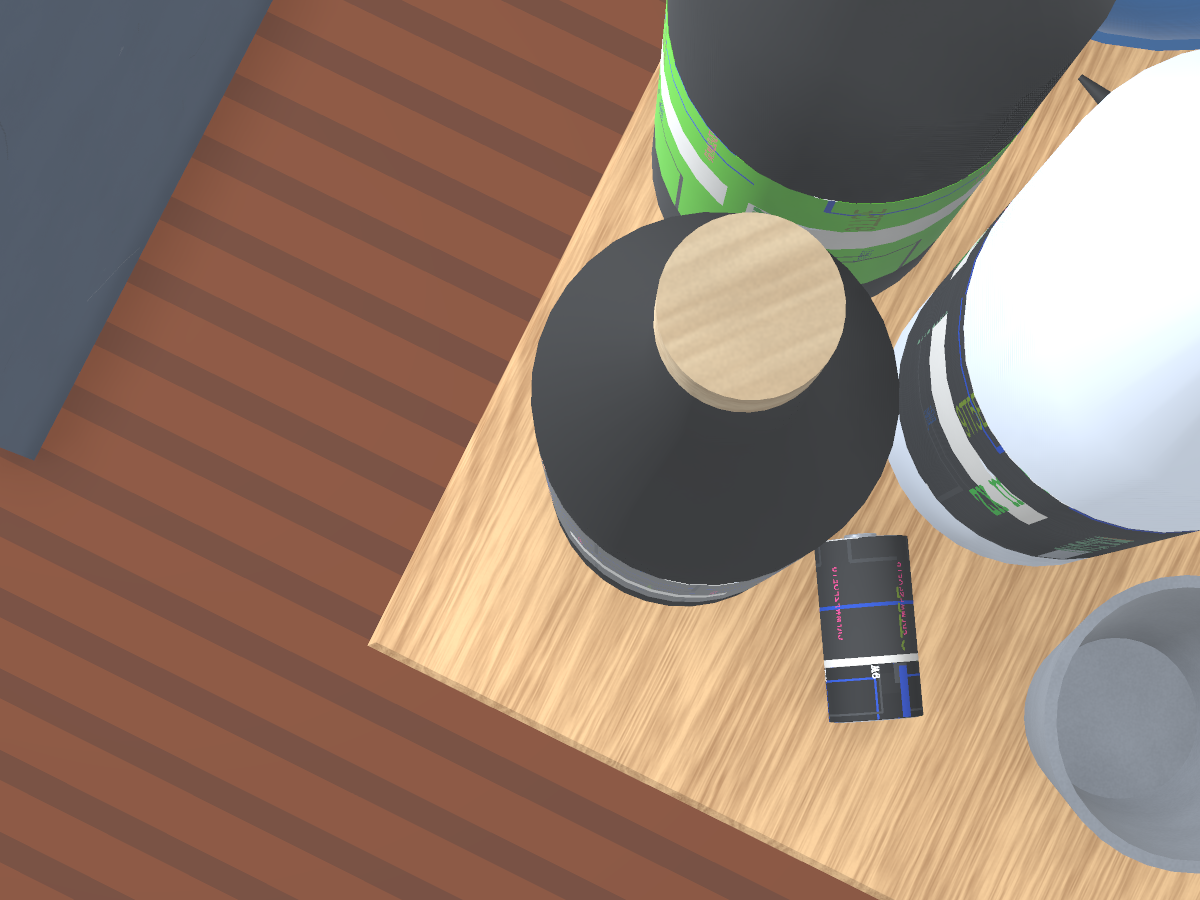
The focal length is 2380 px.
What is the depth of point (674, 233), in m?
0.48
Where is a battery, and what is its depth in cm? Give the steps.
Position in the image: (868, 628)
Edges: (859, 534), (876, 720)
Apparent size = √((876 - 859)² + (720 - 534)²) = 187 px
True size ≈ 5.1 cm
Distance = focal length × true size / apparent size = 2380 × 5.1 / 187 = 64.9 cm
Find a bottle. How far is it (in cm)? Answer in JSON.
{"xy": [711, 404], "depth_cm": 38.9}
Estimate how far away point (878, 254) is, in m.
0.59
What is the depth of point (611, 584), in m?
0.67
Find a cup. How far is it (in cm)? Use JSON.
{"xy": [1128, 722], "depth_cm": 66.4}
